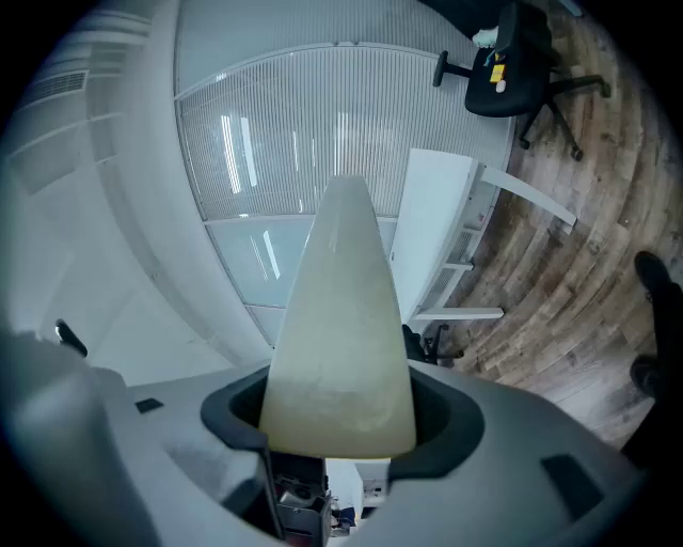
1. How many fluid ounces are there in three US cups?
24 US fluid ounces
2. Who is nearer to the camera, the point at (384, 140) or the point at (466, 337)?
The point at (384, 140)
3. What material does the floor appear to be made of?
Wood or wood-look planks
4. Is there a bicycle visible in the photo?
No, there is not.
5. Along the viewing direction, how far away is the point at (291, 370)? In cm, please.
7.0 cm
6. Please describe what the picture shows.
A wide-angle view from a gripper shows a pale, tapered finger in front of an office-like room with a white table, a black wheeled chair, a ribbed partition and a person's dark-clad legs at the right.
7. How far does the point at (330, 279) lie from the point of view of this shot? In cm, please.
10.6 cm
8. Which one is closer to the lens, the spot at (342, 322) or the point at (285, 415), in this image?
The point at (285, 415)
